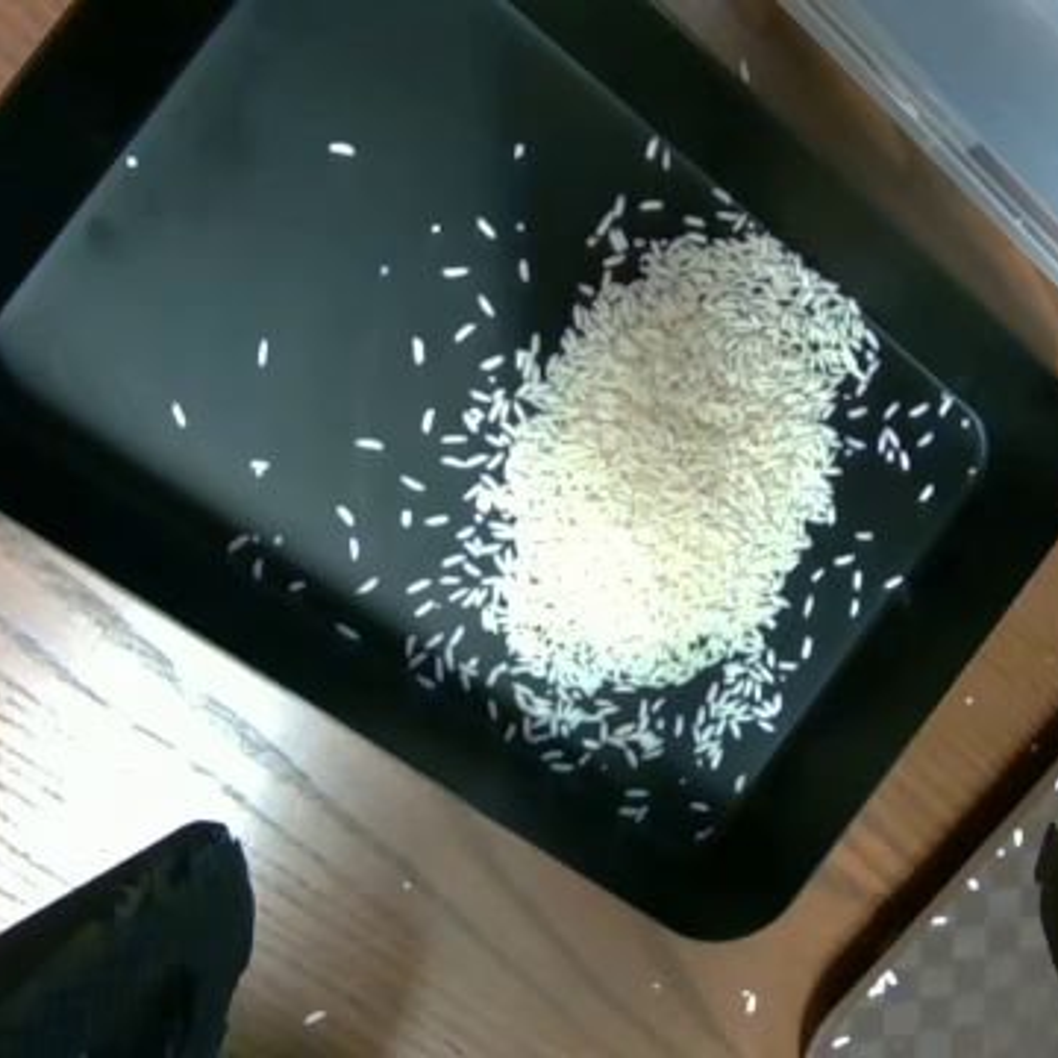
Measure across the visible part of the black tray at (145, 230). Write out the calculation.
Real size ≈ 27.7 cm
Edge pixels: (24, 70), (969, 660)
Size in the image = √((969 − 24)² + (660 − 70)²) = 1114 px
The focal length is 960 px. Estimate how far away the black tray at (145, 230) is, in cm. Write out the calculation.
Distance = focal length × real size / size in the image = 960 × 27.7 / 1114 = 23.9 cm
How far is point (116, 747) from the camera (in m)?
0.26
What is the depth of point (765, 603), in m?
0.29
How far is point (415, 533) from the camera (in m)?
0.27
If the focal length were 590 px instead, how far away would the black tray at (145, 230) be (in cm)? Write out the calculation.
Distance = focal length × real size / size in the image = 590 × 27.7 / 1114 = 14.7 cm
